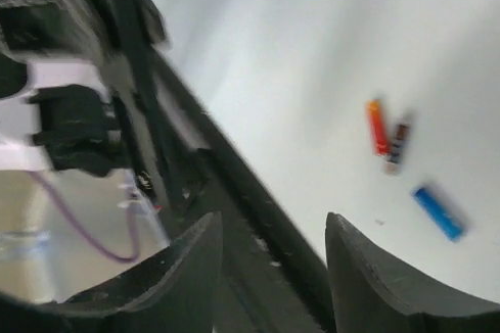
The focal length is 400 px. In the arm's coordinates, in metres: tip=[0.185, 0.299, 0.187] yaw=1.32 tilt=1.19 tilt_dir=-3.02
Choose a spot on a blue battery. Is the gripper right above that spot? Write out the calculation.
Blue battery: pixel (450, 226)
Spot straight below the gripper: (441, 227)
Error right in the image ≈ 0.006 m
Error up in the image ≈ 0.001 m
Image right, in the arm's axes = (cos(yaw), sin(yaw)) = (cos(1.32), sin(1.32)) = (0.248, 0.969)
Image up, in the arm's axes = (-sin(yaw), cos(yaw)) = (-0.969, 0.248)
Move = error right × image right + error up × image up = 0.006 × (0.248, 0.969) + 0.001 × (-0.969, 0.248) = (0.001, 0.006) m
New position = tip + move = (0.185, 0.299) + (0.001, 0.006) = (0.186, 0.305) m
Distance to move = √(0.001² + 0.006²) = 0.006 m
Lined up (within 0.02 m)? 0.006 < 0.02, so yes
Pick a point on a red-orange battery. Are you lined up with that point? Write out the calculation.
Red-orange battery: pixel (375, 111)
Spot straight below the gripper: (441, 227)
Error right in the image ≈ -0.042 m
Error up in the image ≈ 0.089 m
Image right, in the arm's axes = (cos(yaw), sin(yaw)) = (cos(1.32), sin(1.32)) = (0.248, 0.969)
Image up, in the arm's axes = (-sin(yaw), cos(yaw)) = (-0.969, 0.248)
Move = error right × image right + error up × image up = -0.042 × (0.248, 0.969) + 0.089 × (-0.969, 0.248) = (-0.097, -0.019) m
New position = tip + move = (0.185, 0.299) + (-0.097, -0.019) = (0.088, 0.280) m
Distance to move = √((-0.097)² + (-0.019)²) = 0.099 m
Lined up (within 0.02 m)? 0.099 ≥ 0.02, so no
